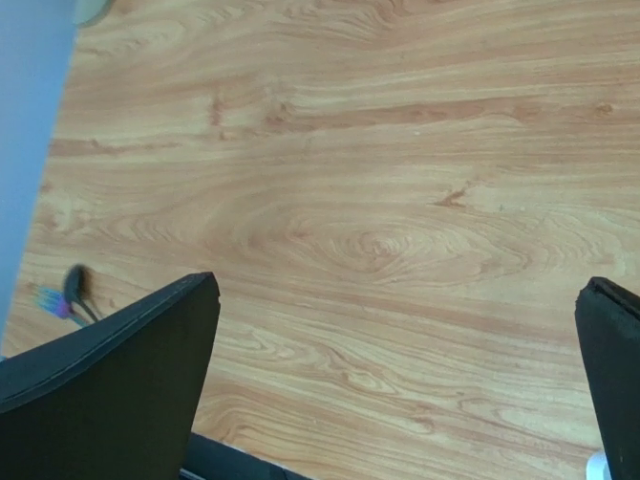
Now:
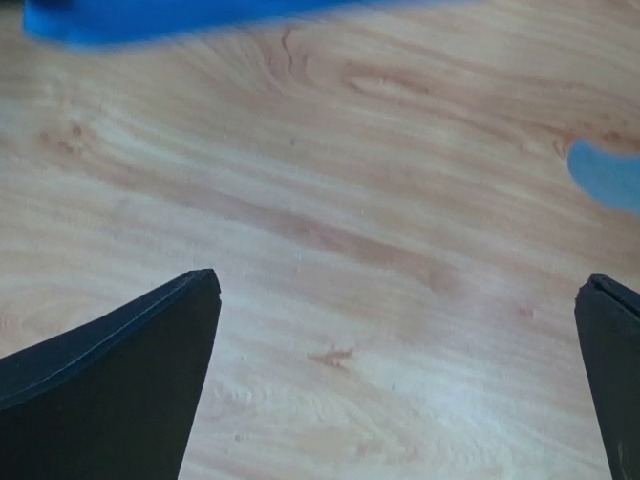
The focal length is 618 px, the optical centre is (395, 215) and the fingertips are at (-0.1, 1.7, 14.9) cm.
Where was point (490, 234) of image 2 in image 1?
[558, 57]
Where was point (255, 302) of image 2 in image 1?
[393, 176]
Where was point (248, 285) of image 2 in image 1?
[387, 166]
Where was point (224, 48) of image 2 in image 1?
[353, 18]
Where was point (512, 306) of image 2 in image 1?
[591, 108]
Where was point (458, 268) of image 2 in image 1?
[536, 95]
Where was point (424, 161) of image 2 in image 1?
[495, 26]
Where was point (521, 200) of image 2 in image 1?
[578, 20]
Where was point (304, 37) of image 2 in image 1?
out of view
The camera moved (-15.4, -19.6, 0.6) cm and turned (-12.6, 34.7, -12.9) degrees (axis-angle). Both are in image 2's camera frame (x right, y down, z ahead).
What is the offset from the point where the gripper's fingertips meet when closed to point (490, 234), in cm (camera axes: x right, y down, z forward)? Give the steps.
Same point in image 1: (558, 57)
Lens distortion: small
Corrected for the turn = (558, 57) rotated by (12.6, -34.7, 12.9) degrees = (223, -104)
Parallax in y = -104 - 234 = -338 px
Pixels from centre = -104 - 215 = -319 px
Depth = (focal length · move down - pixels from centre · move ahead) / parallax = (618 · (-19.6) - (-319) · 0.6) / (-338) = (-12112.8 - (-191.4)) / (-338) = -11921.4 / (-338) = 35.3 cm
Right of the camera = (x - centre x) · depth / focal length = (490 - 395) · 35.3 / 618 = 5.4 cm
Down from the camera = (y - centre y) · depth / focal length = (234 - 215) · 35.3 / 618 = 1.1 cm
Offset = (right, down, depth) - fingertips = (5.4, 1.1, 35.3) - (-0.1, 1.7, 14.9) = (5.5, -0.6, 20.4) cm
If I closed now, would that point be between the fingertips? no
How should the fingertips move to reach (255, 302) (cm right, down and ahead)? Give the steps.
Same point in image 1: (393, 176)
Lens distortion: small
Corrected for the turn = (393, 176) rotated by (12.6, -34.7, 12.9) degrees = (-13, -43)
Parallax in y = -43 - 302 = -345 px
Pixels from centre = -43 - 215 = -258 px
Depth = (focal length · move down - pixels from centre · move ahead) / parallax = (618 · (-19.6) - (-258) · 0.6) / (-345) = (-12112.8 - (-154.8)) / (-345) = -11958 / (-345) = 34.7 cm
Right of the camera = (x - centre x) · depth / focal length = (255 - 395) · 34.7 / 618 = -7.9 cm
Down from the camera = (y - centre y) · depth / focal length = (302 - 215) · 34.7 / 618 = 4.9 cm
Offset = (right, down, depth) - fingertips = (-7.9, 4.9, 34.7) - (-0.1, 1.7, 14.9) = (-7.8, 3.2, 19.8) cm
If I closed now, would that point be between the fingertips? no
